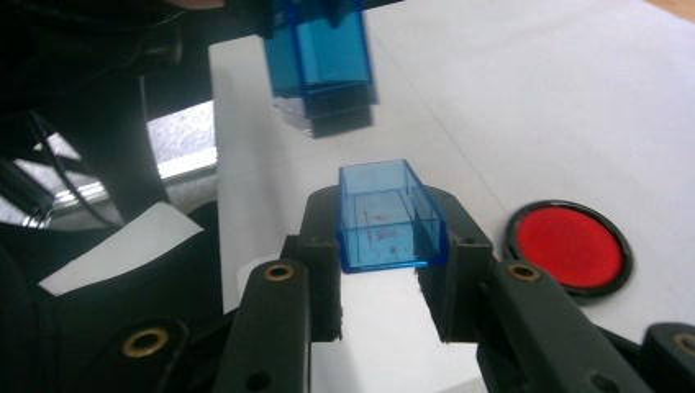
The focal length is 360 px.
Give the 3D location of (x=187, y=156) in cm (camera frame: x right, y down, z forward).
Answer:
(-58.9, -14.6, 131.6)

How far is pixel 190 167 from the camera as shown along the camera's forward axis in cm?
127.7

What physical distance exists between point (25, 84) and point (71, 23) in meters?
0.07

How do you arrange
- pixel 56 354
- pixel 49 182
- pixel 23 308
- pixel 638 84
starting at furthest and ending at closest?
pixel 49 182, pixel 638 84, pixel 23 308, pixel 56 354

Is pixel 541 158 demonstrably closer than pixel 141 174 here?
Yes

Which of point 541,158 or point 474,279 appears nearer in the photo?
point 474,279

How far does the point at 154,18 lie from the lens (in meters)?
0.30

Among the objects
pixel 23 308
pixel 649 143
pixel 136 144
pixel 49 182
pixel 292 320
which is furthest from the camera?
pixel 49 182

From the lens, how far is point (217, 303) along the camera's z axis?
24.0cm

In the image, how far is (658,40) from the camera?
0.35m

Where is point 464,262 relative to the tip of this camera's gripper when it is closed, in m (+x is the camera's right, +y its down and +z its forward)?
(0.016, 0.007, -0.038)

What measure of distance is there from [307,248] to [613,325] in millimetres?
200

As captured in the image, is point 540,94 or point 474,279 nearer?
point 474,279

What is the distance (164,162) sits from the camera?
1.31 m

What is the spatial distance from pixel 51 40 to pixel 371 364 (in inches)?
12.98

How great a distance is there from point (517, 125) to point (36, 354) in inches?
14.39

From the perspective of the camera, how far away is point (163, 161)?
1319 millimetres

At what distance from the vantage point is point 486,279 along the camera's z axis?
75 millimetres

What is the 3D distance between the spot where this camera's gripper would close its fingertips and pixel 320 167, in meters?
0.19

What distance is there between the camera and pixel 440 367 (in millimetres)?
188

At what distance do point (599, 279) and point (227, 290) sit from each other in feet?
0.73

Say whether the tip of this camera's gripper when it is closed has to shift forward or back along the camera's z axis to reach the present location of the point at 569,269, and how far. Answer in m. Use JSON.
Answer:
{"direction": "forward", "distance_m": 0.089}

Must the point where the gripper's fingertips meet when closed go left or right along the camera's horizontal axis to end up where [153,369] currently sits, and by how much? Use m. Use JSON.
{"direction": "left", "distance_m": 0.036}

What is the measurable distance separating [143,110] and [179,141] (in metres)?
1.09

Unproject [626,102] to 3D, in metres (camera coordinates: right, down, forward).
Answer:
(0.238, -0.080, 0.301)

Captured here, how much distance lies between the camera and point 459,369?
18.7 cm

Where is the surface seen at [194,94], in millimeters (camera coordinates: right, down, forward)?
(-461, -307, 1072)
